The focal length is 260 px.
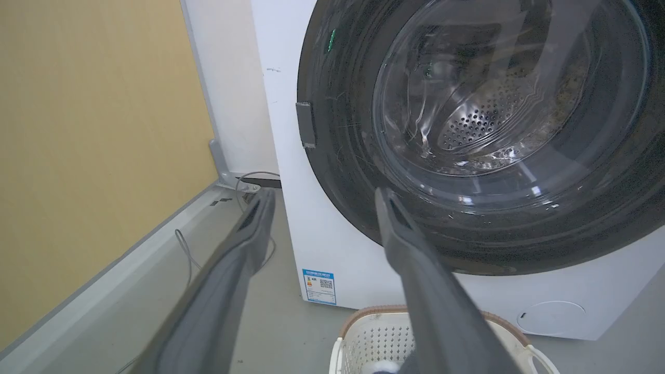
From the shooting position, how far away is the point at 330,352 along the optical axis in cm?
53.0

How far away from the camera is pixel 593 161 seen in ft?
1.053

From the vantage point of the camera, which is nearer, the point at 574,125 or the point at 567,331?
the point at 574,125

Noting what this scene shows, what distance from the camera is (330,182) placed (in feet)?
1.243

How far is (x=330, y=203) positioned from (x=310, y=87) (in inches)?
7.88

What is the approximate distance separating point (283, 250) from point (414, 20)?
0.701m

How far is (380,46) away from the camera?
0.996 ft

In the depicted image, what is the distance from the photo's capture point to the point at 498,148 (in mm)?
374

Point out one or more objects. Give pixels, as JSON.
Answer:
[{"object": "clear glass bowl", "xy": [467, 130]}]

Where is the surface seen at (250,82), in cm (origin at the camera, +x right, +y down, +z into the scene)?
(-29.5, -36.7, 94.9)

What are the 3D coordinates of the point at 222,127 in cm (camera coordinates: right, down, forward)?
(-44.8, -22.1, 106.5)

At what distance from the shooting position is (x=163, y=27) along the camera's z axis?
0.799 metres

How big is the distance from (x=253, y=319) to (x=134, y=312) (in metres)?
0.336

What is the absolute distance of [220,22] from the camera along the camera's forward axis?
0.868 m

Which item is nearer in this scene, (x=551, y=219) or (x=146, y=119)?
(x=551, y=219)

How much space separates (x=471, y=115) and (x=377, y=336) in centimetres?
41.1

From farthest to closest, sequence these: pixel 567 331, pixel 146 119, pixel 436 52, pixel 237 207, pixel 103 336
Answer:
pixel 237 207 → pixel 146 119 → pixel 103 336 → pixel 567 331 → pixel 436 52

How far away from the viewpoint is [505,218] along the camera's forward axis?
14.55 inches
